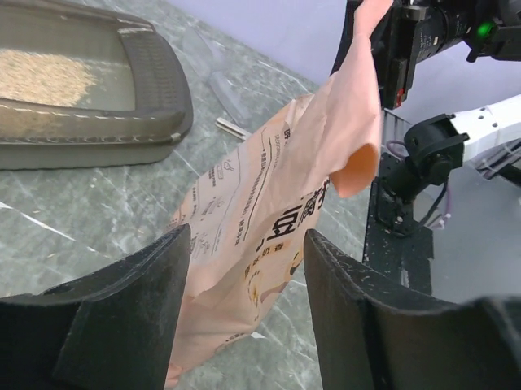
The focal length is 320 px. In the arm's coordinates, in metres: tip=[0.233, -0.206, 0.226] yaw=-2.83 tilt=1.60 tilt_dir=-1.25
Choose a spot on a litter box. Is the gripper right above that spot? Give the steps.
Litter box: at (94, 93)
Going straight down, the gripper lands at: (180, 354)
Offset right in the image ≈ -0.188 m
Offset up in the image ≈ 0.334 m
Image right, in the arm's axes = (cos(yaw), sin(yaw)) = (cos(-2.83), sin(-2.83)) = (-0.952, -0.307)
Image up, in the arm's axes = (-sin(yaw), cos(yaw)) = (0.307, -0.952)
Move = offset right · image right + offset up · image up = -0.188 · (-0.952, -0.307) + 0.334 · (0.307, -0.952) = (0.282, -0.260) m
Goal = tip + move = (0.233, -0.206) + (0.282, -0.260) = (0.515, -0.466) m
Length of the move = √(0.282² + (-0.260)²) = 0.384 m
Lined up (within 0.02 m)? 0.384 ≥ 0.02, so no
